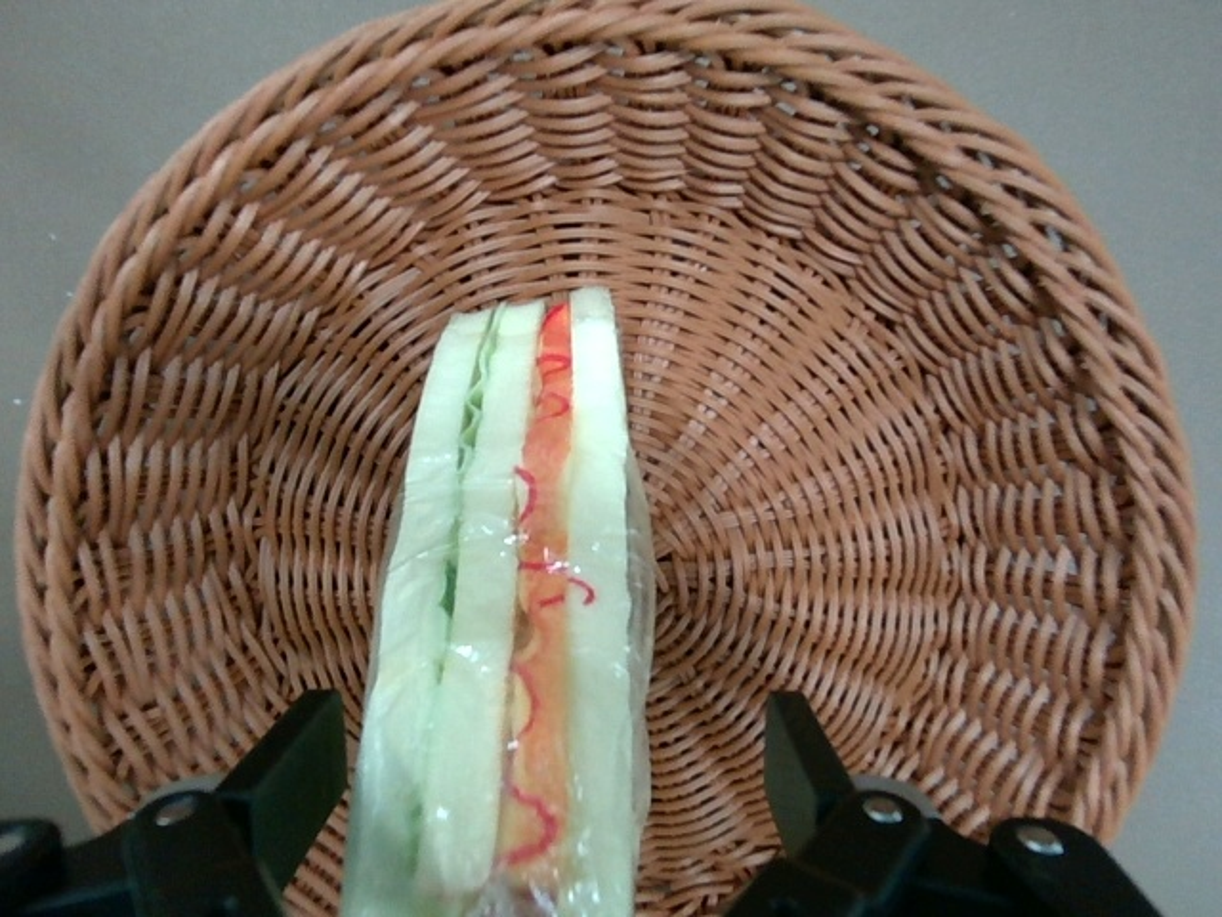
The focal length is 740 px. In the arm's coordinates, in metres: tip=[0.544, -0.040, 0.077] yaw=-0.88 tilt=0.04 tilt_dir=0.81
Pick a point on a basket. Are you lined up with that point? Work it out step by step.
Basket: pixel (917, 383)
Going straight down, the gripper lands at: (561, 705)
Error right in the image ≈ 0.102 m
Error up in the image ≈ 0.070 m
Image right, in the arm's axes = (cos(yaw), sin(yaw)) = (cos(-0.88), sin(-0.88)) = (0.637, -0.771)
Image up, in the arm's axes = (-sin(yaw), cos(yaw)) = (0.771, 0.637)
Move = error right × image right + error up × image up = 0.102 × (0.637, -0.771) + 0.070 × (0.771, 0.637) = (0.119, -0.034) m
Goal = tip + move = (0.544, -0.040) + (0.119, -0.034) = (0.663, -0.074) m
Length of the move = √(0.119² + (-0.034)²) = 0.124 m
Lined up (within 0.02 m)? 0.124 ≥ 0.02, so no
